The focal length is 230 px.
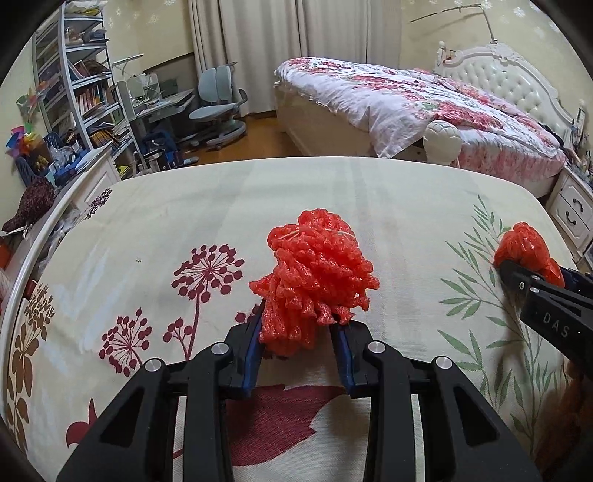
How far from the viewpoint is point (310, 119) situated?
3.428 feet

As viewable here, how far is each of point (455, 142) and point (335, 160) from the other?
1.095 ft

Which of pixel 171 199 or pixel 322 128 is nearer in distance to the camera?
pixel 171 199

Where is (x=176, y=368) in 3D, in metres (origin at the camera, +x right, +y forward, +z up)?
(-0.045, 0.068, -0.044)

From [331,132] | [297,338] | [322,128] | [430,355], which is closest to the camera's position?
[297,338]

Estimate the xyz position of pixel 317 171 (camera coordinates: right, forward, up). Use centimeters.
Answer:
(2.1, 23.7, 8.4)

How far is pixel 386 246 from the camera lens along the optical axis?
0.16m

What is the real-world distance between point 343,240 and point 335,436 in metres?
0.10

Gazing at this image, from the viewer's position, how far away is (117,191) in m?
0.28

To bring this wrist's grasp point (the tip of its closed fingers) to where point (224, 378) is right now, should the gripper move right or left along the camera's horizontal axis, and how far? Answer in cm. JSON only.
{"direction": "left", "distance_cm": 2.4}

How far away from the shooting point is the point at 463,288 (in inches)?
5.13

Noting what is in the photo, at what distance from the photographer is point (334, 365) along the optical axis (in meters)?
0.11

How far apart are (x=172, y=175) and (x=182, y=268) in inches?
7.32

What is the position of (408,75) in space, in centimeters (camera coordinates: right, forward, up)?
(103.7, 147.2, 162.7)

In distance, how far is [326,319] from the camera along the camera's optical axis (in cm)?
8.5

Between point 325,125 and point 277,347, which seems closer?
point 277,347

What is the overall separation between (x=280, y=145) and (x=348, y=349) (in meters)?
1.94

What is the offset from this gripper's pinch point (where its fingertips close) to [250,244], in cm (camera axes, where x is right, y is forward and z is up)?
(-3.7, 4.4, 3.9)

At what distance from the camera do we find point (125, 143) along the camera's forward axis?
45.44 inches

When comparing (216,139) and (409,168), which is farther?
(216,139)

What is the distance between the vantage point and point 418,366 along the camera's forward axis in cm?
6.8

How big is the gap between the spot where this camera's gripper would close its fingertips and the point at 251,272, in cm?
4.5

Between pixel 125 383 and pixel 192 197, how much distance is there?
0.20m

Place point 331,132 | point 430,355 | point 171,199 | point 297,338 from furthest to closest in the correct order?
point 331,132
point 171,199
point 430,355
point 297,338

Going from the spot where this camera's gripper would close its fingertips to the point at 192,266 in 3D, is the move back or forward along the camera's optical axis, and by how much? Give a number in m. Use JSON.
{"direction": "forward", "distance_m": 0.032}

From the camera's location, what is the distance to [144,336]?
4.87 inches

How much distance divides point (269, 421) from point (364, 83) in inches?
38.22
